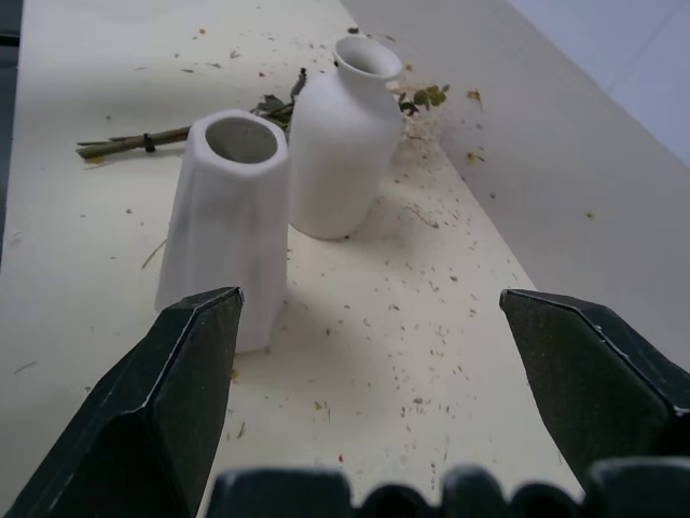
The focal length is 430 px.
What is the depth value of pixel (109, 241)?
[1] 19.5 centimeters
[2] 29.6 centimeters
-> [2] 29.6 centimeters
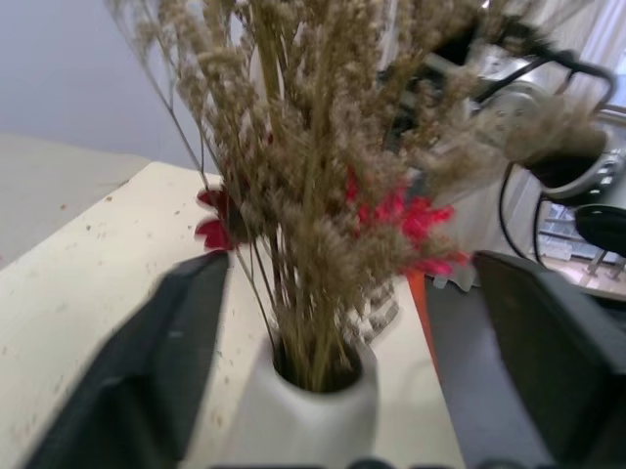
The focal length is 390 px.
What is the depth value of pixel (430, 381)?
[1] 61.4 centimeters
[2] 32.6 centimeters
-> [2] 32.6 centimeters
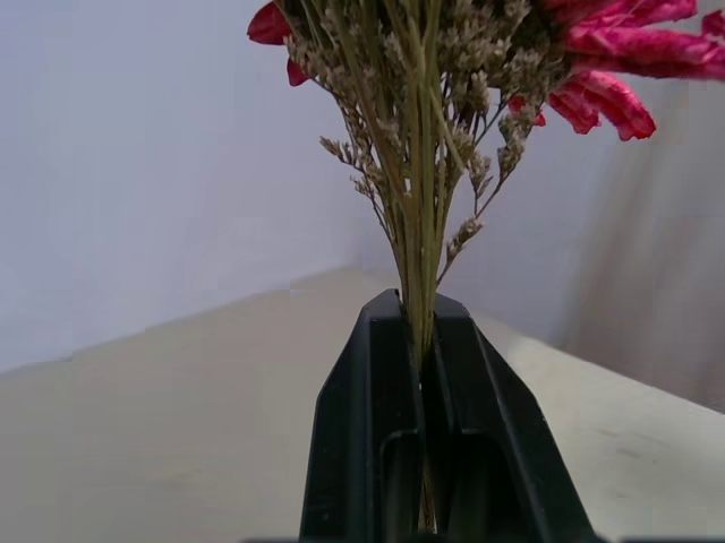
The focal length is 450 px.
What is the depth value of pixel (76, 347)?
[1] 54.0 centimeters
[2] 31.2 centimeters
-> [1] 54.0 centimeters
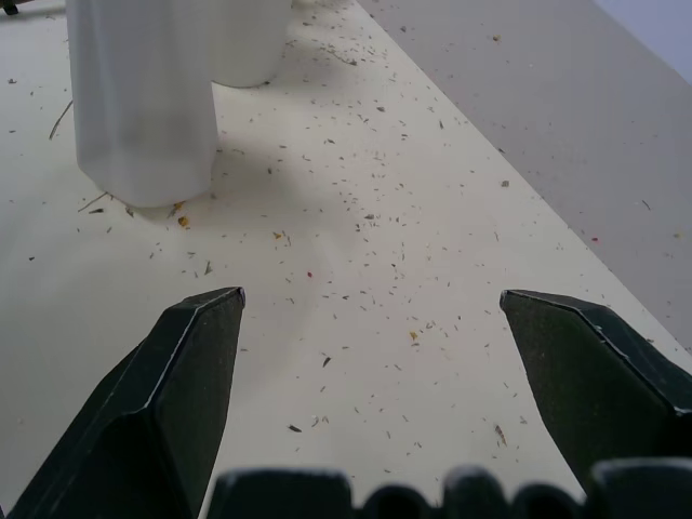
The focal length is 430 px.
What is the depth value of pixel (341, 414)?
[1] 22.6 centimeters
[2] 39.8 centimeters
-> [1] 22.6 centimeters
